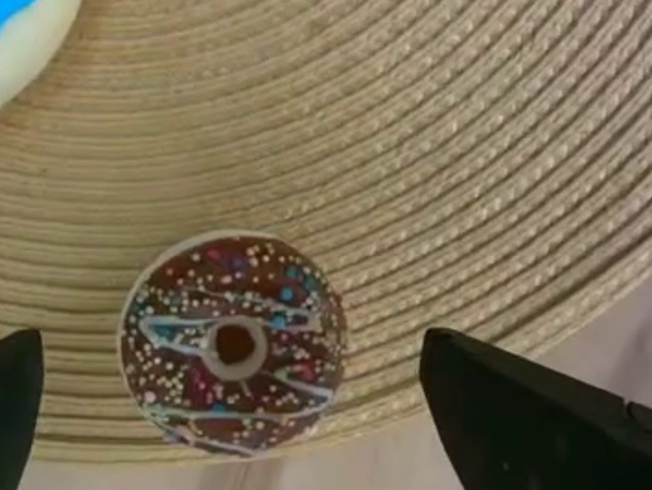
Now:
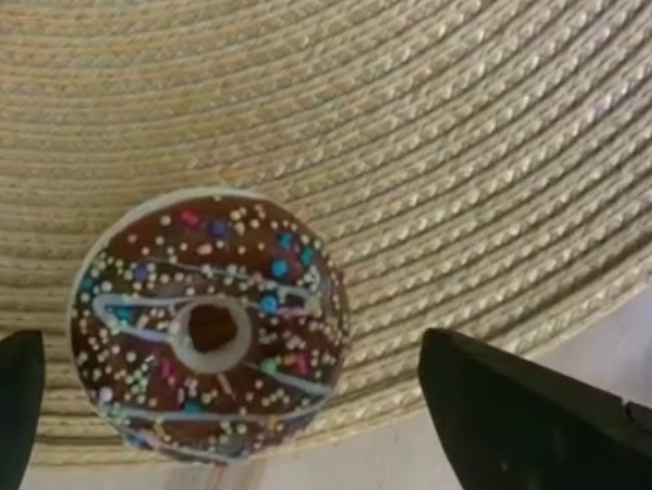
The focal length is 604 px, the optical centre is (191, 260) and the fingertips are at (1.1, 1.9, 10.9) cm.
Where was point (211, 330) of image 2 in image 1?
[234, 345]
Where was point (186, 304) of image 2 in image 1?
[213, 324]
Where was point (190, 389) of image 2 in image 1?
[217, 393]
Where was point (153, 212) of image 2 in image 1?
[186, 250]
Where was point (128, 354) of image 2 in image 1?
[167, 364]
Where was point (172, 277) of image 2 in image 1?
[201, 302]
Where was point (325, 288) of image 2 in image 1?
[324, 309]
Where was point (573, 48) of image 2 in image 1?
[531, 108]
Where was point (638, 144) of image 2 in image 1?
[593, 185]
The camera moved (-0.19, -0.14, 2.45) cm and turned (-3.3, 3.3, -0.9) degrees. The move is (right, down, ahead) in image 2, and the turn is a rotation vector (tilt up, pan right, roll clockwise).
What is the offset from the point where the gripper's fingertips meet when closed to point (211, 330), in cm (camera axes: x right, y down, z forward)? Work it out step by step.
In image 1: (234, 345)
Lens distortion: small
Without the rotation = (234, 345) rotated by (3.3, -3.3, 0.9) degrees = (198, 310)
Disparity in y = 310 − 330 = -20 px
Pixels from centre = 310 − 260 = 50 px
Depth = (focal length × move down − pixels from centre × move ahead) ÷ disparity = (604 × (-0.14) − 50 × 2.45) ÷ (-20) = (-84.56 − 122.5) ÷ (-20) = -207.06 ÷ (-20) = 10.4 cm
Right of the camera = (x − centre x) × depth ÷ focal length = (211 − 191) × 10.4 ÷ 604 = 0.3 cm
Down from the camera = (y − centre y) × depth ÷ focal length = (330 − 260) × 10.4 ÷ 604 = 1.2 cm
Offset = (right, down, depth) − fingertips = (0.3, 1.2, 10.4) − (1.1, 1.9, 10.9) = (-0.8, -0.7, -0.5) cm
Between the fingers? yes
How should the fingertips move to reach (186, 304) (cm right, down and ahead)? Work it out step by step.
In image 1: (213, 324)
Lens distortion: small
Without the rotation = (213, 324) rotated by (3.3, -3.3, 0.9) degrees = (177, 289)
Disparity in y = 289 − 304 = -15 px
Pixels from centre = 289 − 260 = 29 px
Depth = (focal length × move down − pixels from centre × move ahead) ÷ disparity = (604 × (-0.14) − 29 × 2.45) ÷ (-15) = (-84.56 − 71.05) ÷ (-15) = -155.61 ÷ (-15) = 10.4 cm
Right of the camera = (x − centre x) × depth ÷ focal length = (186 − 191) × 10.4 ÷ 604 = -0.1 cm
Down from the camera = (y − centre y) × depth ÷ focal length = (304 − 260) × 10.4 ÷ 604 = 0.8 cm
Offset = (right, down, depth) − fingertips = (-0.1, 0.8, 10.4) − (1.1, 1.9, 10.9) = (-1.2, -1.1, -0.5) cm
Between the fingers? maybe
